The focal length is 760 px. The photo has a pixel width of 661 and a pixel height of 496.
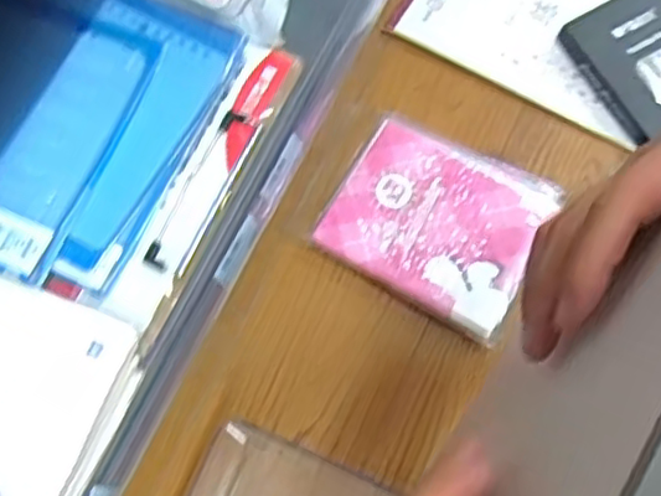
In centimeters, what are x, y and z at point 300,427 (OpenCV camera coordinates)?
(-2.2, 13.4, 57.0)

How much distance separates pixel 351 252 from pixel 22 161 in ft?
0.767

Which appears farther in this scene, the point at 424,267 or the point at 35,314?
the point at 424,267

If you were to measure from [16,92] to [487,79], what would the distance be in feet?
1.174

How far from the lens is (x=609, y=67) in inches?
23.92

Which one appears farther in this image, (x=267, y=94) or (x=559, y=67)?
(x=559, y=67)

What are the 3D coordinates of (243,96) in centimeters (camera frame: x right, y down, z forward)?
(-5.7, -9.9, 50.1)

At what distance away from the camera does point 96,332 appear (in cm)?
43.9

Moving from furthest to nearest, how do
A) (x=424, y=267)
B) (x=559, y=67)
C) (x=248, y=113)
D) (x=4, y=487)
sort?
1. (x=559, y=67)
2. (x=424, y=267)
3. (x=248, y=113)
4. (x=4, y=487)

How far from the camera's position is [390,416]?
1.874 feet

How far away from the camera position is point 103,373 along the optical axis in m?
0.434

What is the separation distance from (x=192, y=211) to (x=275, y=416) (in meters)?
0.180

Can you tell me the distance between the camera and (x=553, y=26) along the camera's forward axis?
0.633 m

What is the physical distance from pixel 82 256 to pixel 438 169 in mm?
275

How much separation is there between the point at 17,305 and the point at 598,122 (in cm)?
44.8

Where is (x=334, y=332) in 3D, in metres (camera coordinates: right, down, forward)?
(0.003, 0.065, 0.585)

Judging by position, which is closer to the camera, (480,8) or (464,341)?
(464,341)

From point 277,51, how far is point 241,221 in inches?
4.73

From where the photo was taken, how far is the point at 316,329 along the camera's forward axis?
58.6cm

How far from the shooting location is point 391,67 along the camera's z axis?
0.629 meters

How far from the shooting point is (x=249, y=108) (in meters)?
0.497

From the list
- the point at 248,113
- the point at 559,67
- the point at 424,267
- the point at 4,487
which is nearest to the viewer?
the point at 4,487

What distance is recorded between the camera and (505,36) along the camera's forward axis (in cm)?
64.0
